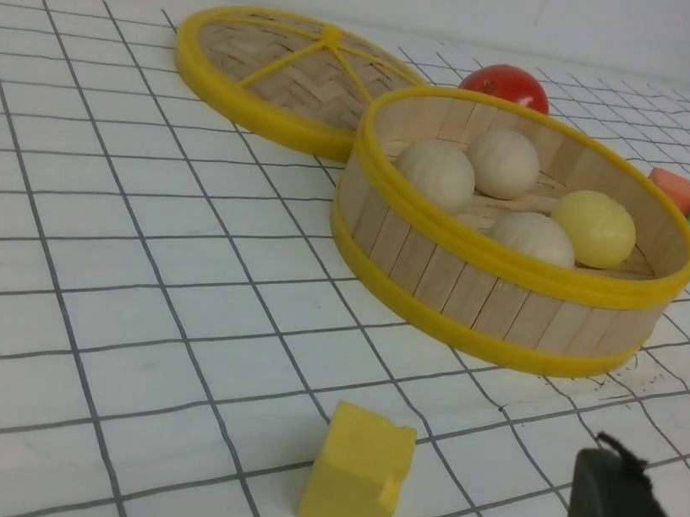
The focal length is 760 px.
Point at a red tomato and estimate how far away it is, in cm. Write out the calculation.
Position in the image: (503, 81)
Endpoints: (473, 72), (546, 95)
Span in the image = √((546 - 473)² + (95 - 72)²) = 77 px
Real span ≈ 5.8 cm
Distance = focal length · real span / span in the image = 760 · 5.8 / 77 = 57.2 cm
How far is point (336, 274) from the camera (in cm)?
43.4
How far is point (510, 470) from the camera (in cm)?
36.1
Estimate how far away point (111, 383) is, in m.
0.318
